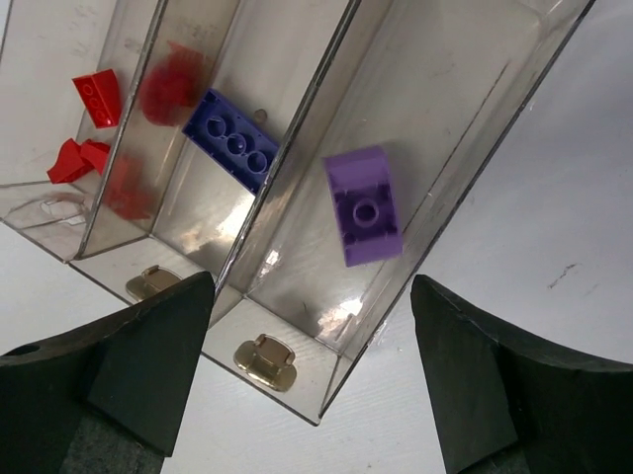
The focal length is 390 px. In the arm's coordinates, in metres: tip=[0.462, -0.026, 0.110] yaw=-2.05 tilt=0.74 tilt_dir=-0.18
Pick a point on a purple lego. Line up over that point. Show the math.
Purple lego: at (363, 205)
Where the gripper would land: (345, 250)
Error right in the picture ≈ 0.009 m
Error up in the picture ≈ 0.024 m
Picture right, in the arm's axes = (cos(yaw), sin(yaw)) = (cos(-2.05), sin(-2.05)) = (-0.461, -0.887)
Picture up, in the arm's axes = (-sin(yaw), cos(yaw)) = (0.887, -0.461)
Move = error right · picture right + error up · picture up = 0.009 · (-0.461, -0.887) + 0.024 · (0.887, -0.461) = (0.017, -0.019) m
New position = tip + move = (0.462, -0.026) + (0.017, -0.019) = (0.479, -0.045) m
Distance to move = √(0.017² + (-0.019)²) = 0.025 m
Lined up before moving (within 0.02 m)? 0.025 ≥ 0.02, so no
